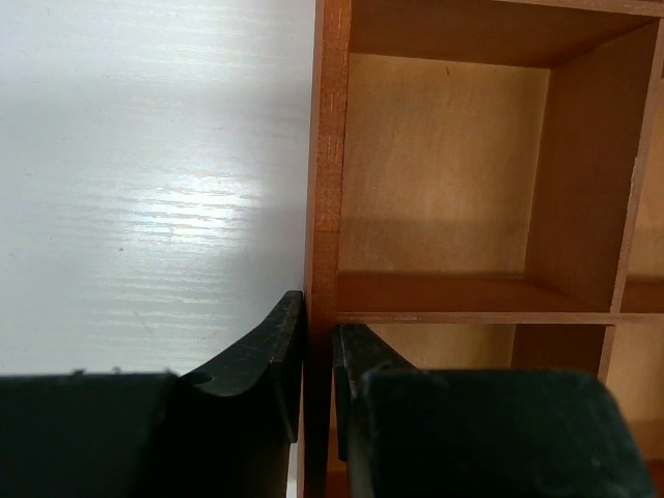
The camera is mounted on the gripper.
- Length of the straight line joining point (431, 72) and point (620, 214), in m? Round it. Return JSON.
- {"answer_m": 0.08}
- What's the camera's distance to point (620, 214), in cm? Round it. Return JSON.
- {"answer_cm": 12}
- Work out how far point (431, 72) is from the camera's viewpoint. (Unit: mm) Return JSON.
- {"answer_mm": 157}
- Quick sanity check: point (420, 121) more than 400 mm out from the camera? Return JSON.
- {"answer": false}
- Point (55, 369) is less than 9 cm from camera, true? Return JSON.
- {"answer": false}
